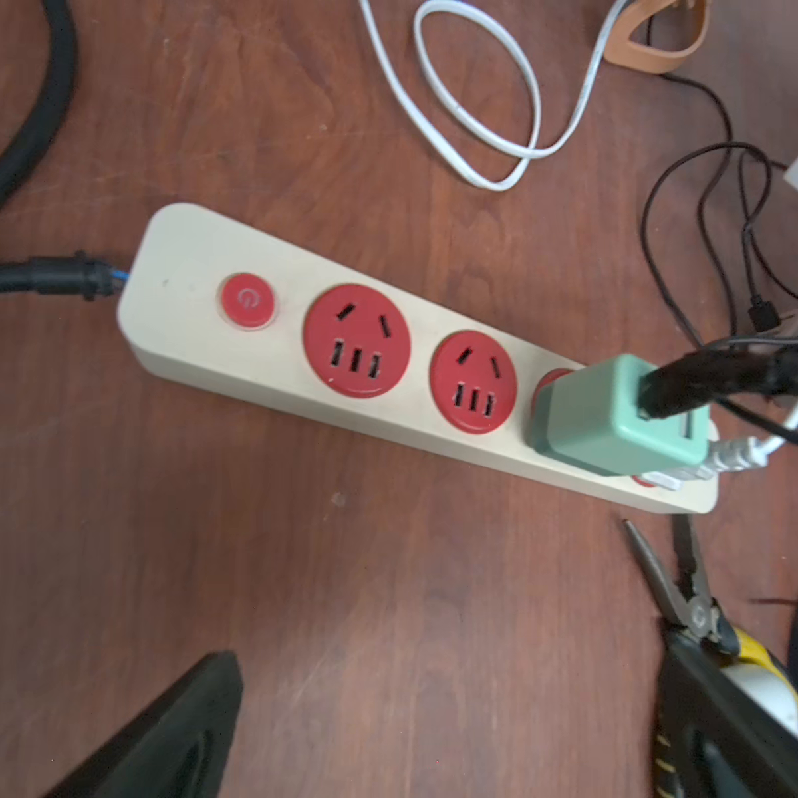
(1) Were the photo printed and hung upside down on a wall, which of the green adapter at column 611, row 414 or the cream power strip at column 184, row 276 would be seen nearer the ceiling?
Solution: the green adapter
(2) For someone facing the lens head-on, which arm, left or right, could reach the green adapter at column 611, row 414 without crossing their body?
Solution: left
(3) So that the arms' paths don't cross, which object should the right-hand arm in the image handle, the green adapter at column 611, row 414 or the cream power strip at column 184, row 276?
Solution: the green adapter
(4) Nudging the cream power strip at column 184, row 276 so it sits nearer the image's vertical centre line means moving it which way, left or right?
Solution: right
